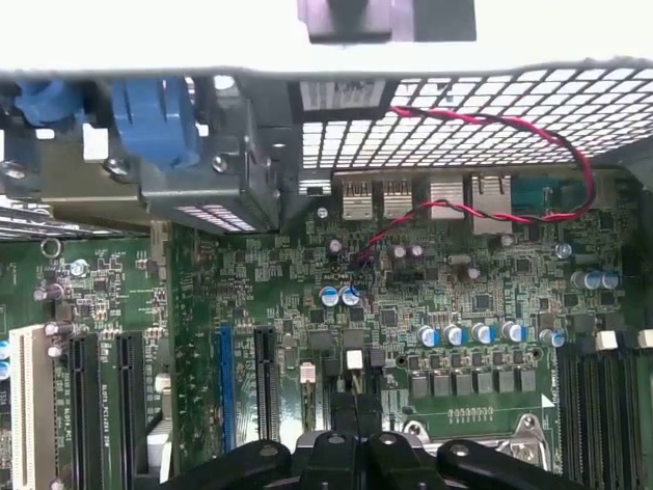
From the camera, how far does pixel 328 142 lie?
4.84 inches

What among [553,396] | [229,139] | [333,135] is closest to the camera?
[229,139]

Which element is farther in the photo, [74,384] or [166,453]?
[74,384]

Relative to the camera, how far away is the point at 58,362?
0.18 metres

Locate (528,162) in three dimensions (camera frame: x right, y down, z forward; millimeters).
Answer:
(80, -33, 162)

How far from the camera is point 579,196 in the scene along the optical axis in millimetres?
187

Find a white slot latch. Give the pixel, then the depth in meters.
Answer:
(355, 358), 0.174 meters

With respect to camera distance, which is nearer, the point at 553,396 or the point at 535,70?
the point at 535,70

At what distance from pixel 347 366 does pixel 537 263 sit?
107 mm

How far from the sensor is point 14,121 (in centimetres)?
8.1

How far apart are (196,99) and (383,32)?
4.6 centimetres

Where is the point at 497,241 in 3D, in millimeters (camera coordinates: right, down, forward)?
(83, -2, 198)

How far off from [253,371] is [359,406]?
0.07 m

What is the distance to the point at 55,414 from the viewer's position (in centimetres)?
18.3

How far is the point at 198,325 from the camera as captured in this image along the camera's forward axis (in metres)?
0.14

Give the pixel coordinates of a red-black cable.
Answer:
[515,127]

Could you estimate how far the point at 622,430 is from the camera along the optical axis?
195 mm

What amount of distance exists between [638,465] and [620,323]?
7.0cm

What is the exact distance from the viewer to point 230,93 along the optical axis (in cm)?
8.3
